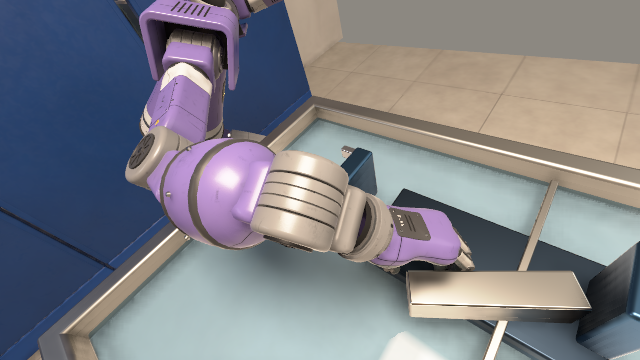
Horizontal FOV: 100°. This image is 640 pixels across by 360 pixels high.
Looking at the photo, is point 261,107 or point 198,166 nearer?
point 198,166

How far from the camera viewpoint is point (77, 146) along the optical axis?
1209 mm

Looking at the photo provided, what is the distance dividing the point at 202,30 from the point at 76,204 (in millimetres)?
1203

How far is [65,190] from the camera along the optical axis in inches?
48.42

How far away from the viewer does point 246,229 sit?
244 millimetres

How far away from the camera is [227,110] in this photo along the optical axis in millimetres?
1708

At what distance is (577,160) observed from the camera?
0.403m

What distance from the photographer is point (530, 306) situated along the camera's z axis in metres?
0.275

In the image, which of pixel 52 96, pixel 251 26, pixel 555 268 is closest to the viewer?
pixel 555 268

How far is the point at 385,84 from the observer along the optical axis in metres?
2.210

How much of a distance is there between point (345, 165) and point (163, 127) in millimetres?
267

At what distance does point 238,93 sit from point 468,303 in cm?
172.6

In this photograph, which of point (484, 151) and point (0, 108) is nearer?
point (484, 151)

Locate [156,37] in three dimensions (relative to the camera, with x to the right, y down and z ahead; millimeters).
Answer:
(-336, -293, 559)

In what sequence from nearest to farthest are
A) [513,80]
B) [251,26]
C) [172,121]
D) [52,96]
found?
[172,121] → [52,96] → [251,26] → [513,80]

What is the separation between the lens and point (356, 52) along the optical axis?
8.907 feet

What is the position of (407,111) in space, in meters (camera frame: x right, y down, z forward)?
(0.616, -0.483, 1.917)

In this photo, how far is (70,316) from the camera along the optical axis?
43.5cm

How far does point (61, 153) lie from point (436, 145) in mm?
1492

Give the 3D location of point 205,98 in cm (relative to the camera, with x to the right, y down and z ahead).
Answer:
(-21.7, -15.4, 51.5)

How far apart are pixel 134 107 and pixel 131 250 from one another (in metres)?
0.806

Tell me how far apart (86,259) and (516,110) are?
2558 mm

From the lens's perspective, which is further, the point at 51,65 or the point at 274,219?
the point at 51,65
